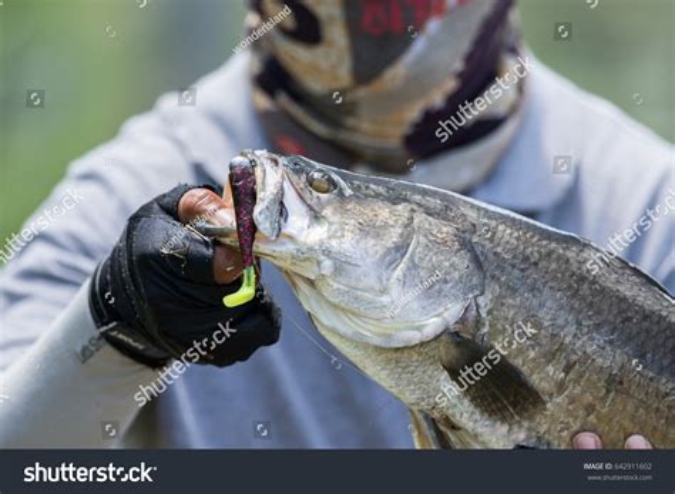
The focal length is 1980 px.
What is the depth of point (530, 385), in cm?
114.6
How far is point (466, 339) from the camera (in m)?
1.139
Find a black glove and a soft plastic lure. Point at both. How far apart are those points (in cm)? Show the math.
Black glove: pixel (174, 295), depth: about 119.0 cm
Soft plastic lure: pixel (244, 227), depth: about 110.6 cm
Offset in the image plane: about 6.1 cm
Depth offset = 119.0 - 110.6 = 8.4 cm
Total distance = sqrt(offset in the image plane^2 + depth offset^2) = sqrt(6.1^2 + 8.4^2) = 10.4 cm
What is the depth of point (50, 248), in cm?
151.0
